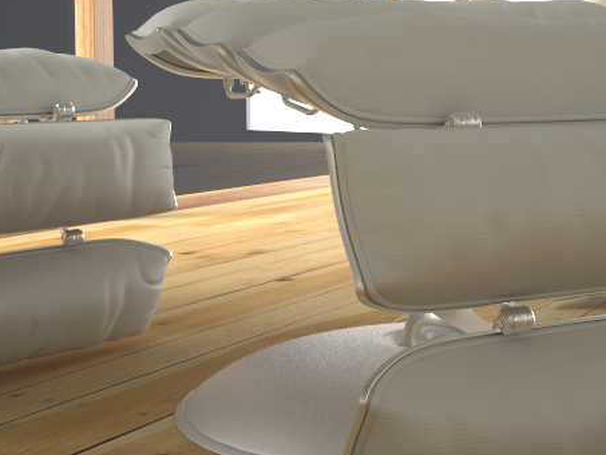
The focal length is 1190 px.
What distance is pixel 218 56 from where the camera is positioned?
40.9 inches

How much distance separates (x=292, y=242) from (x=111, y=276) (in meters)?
1.19

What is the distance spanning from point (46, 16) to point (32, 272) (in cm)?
178

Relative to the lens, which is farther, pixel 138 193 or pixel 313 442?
pixel 138 193

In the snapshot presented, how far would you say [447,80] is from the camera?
939 millimetres

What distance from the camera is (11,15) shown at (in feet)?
9.78

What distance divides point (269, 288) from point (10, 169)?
0.77 m

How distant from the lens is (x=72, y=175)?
55.9 inches

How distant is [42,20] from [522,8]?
2120mm

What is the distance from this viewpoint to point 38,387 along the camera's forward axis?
55.5 inches

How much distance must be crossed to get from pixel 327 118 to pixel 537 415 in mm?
3575

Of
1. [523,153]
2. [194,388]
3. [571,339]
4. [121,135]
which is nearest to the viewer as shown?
[523,153]

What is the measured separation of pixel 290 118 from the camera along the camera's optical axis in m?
4.16

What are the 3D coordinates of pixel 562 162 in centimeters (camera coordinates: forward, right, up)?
(85, 19, 5)

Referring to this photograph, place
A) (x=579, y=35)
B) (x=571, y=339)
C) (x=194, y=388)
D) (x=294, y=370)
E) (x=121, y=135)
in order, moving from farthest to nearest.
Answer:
1. (x=121, y=135)
2. (x=194, y=388)
3. (x=294, y=370)
4. (x=579, y=35)
5. (x=571, y=339)

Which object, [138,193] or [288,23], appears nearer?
[288,23]

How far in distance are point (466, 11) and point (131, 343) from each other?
0.72 metres

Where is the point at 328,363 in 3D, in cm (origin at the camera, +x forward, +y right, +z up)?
(122, 3, -13)

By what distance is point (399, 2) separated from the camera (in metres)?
1.13

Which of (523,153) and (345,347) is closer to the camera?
(523,153)

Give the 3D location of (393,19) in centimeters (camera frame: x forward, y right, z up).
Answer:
(95, 7, 17)

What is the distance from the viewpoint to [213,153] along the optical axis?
3.76 metres

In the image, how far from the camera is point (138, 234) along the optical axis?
9.65 feet
